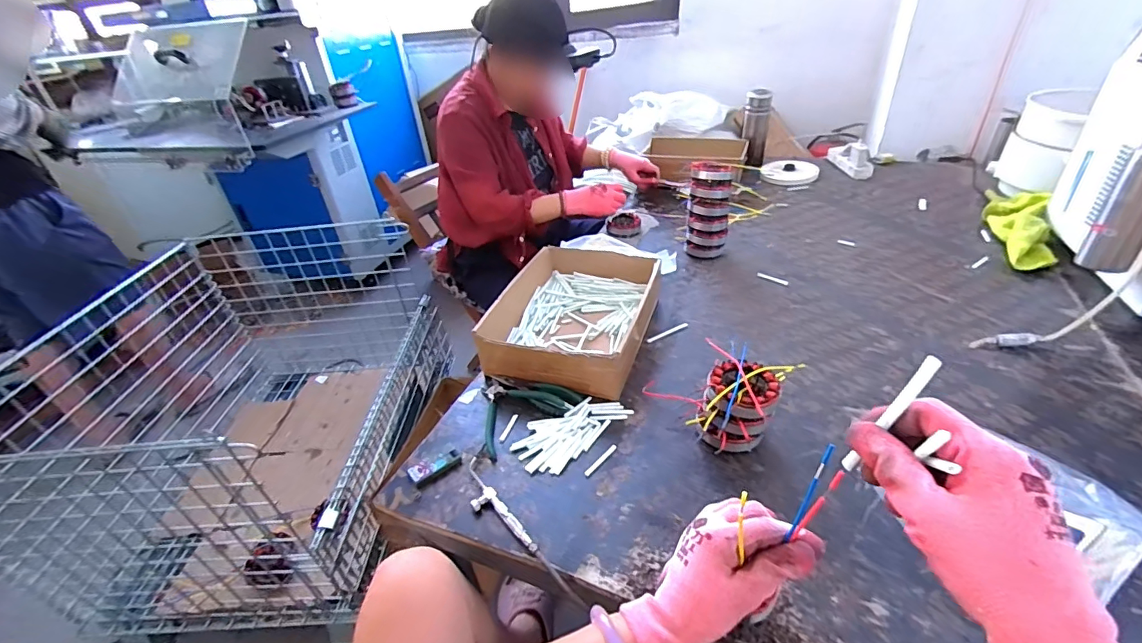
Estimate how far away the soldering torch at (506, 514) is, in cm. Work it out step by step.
Edge pixels: (469, 460), (535, 555)
Actual size ≈ 14.2 cm
Size in pixels = √((535 − 469)² + (555 − 460)²) = 116 px
Focal length ≈ 480 px
Depth = focal length × actual size / size in pixels = 480 × 14.2 / 116 = 58.8 cm
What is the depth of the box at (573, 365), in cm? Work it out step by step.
Edge pixels: (482, 315), (640, 347)
Actual size ≈ 29.1 cm
Size in pixels = √((640 − 482)² + (347 − 315)²) = 161 px
Depth = focal length × actual size / size in pixels = 480 × 29.1 / 161 = 86.8 cm
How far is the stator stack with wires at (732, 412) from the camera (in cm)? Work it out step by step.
Edge pixels: (755, 362), (717, 452)
Actual size ≈ 12.7 cm
Size in pixels = √((755 − 717)² + (452 − 362)²) = 98 px
Depth = focal length × actual size / size in pixels = 480 × 12.7 / 98 = 62.2 cm
